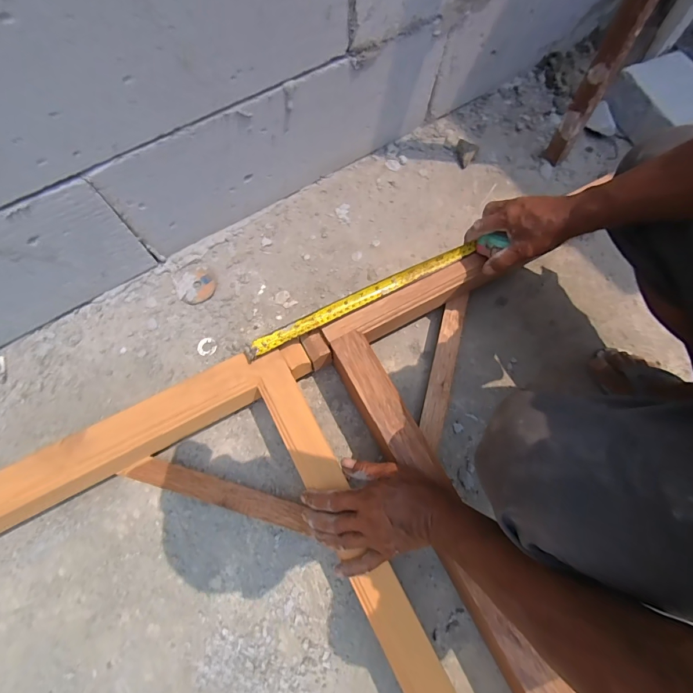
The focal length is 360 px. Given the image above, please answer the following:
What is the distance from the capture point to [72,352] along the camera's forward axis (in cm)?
57.8

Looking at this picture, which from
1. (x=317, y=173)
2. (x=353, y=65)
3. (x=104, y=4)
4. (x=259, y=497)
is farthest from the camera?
(x=317, y=173)

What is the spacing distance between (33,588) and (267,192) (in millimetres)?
692

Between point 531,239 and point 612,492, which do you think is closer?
point 612,492

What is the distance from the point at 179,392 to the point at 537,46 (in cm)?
100.9

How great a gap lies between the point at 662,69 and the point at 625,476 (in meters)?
0.946

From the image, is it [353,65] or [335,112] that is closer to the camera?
[353,65]

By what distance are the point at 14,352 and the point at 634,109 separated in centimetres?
127.1

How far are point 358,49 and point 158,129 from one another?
1.019 ft

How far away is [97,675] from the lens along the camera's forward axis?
0.457m

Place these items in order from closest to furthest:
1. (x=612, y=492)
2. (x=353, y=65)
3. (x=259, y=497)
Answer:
1. (x=612, y=492)
2. (x=259, y=497)
3. (x=353, y=65)

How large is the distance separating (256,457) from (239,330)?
0.209 metres

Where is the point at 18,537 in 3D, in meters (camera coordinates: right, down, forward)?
(-0.474, 0.277, 0.515)

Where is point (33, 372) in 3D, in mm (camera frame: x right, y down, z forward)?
(-502, 41, 571)

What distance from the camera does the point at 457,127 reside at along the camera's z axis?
0.760 meters

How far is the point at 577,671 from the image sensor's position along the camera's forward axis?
0.772 feet

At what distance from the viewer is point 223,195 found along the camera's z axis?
0.595 m

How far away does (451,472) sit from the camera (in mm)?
544

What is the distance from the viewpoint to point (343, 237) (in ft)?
2.187

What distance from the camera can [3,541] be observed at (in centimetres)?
50.8

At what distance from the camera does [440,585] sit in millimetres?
498

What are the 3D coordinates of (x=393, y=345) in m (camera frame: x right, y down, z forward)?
(0.079, -0.002, 0.603)

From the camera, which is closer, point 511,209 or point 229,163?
point 511,209
